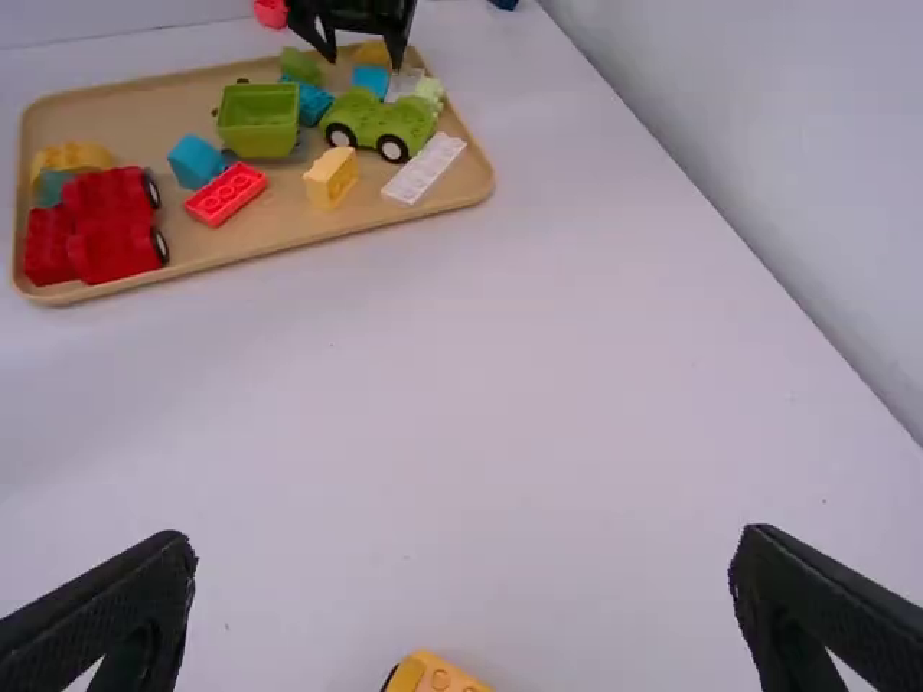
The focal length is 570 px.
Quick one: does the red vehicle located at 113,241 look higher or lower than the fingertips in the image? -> The red vehicle located at 113,241 is higher in the image.
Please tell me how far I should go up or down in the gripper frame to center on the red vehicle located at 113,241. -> In the tool frame, the vertical correction needed to align with the red vehicle located at 113,241 is 3.1 cm down.
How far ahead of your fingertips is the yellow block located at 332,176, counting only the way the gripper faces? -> I'd say 39.6 cm.
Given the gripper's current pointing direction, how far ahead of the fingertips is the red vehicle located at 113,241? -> The red vehicle located at 113,241: 32.5 cm.
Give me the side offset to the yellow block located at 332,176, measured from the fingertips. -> Close to 10.7 cm to the left.
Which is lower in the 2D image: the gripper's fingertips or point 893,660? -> In the 2D image, point 893,660 appears lower than the gripper's fingertips.
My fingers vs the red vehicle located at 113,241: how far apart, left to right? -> For the red vehicle located at 113,241: 25.3 cm to the left.
